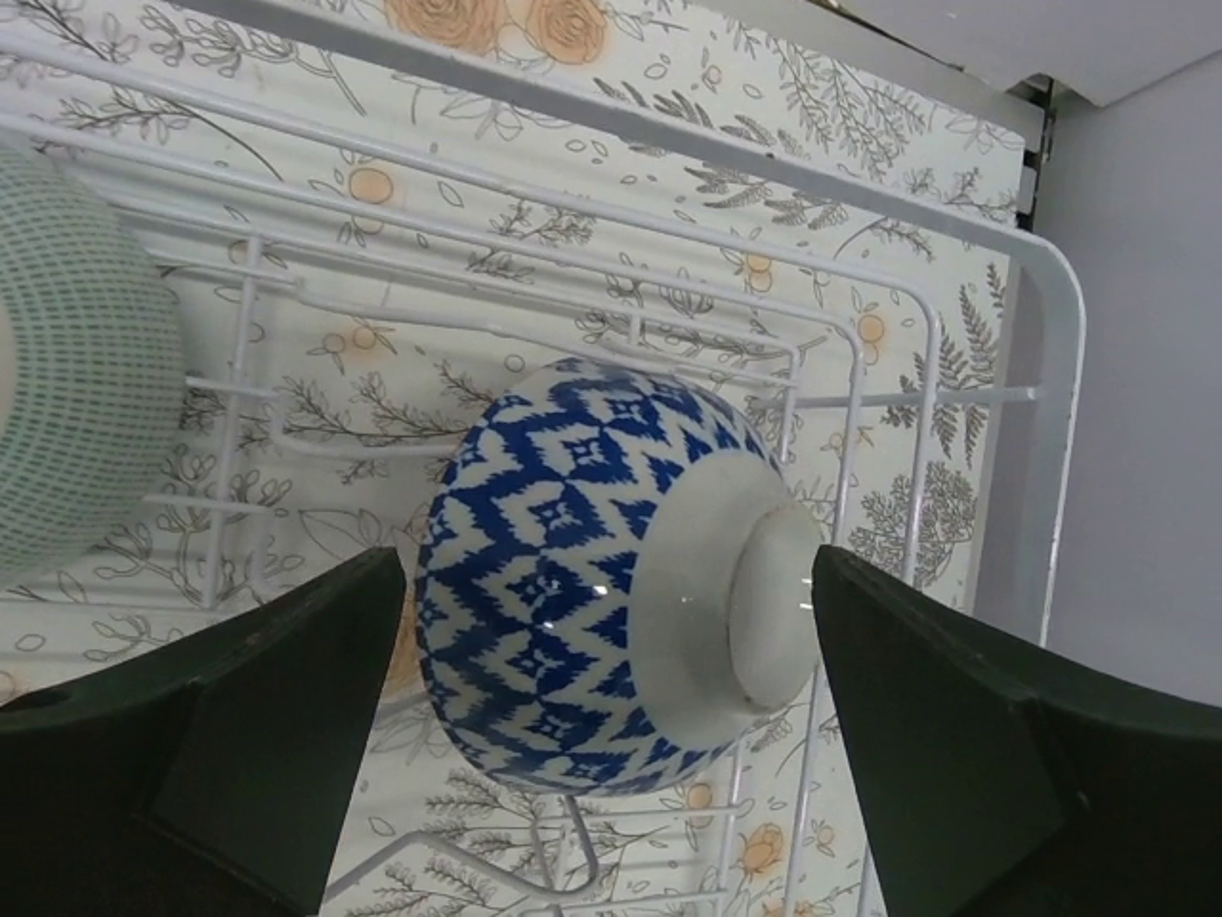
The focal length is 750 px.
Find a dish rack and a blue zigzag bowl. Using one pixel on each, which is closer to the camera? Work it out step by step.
Dish rack: at (1041, 383), depth ≈ 18.5 cm
Blue zigzag bowl: at (575, 595), depth ≈ 14.8 cm
Compare the depths: 14.8 < 18.5
Closer to the camera: blue zigzag bowl
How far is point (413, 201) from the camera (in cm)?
23.3
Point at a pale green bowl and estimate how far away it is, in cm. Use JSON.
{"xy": [77, 365], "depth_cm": 15.1}
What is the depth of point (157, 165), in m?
0.207
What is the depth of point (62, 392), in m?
0.148
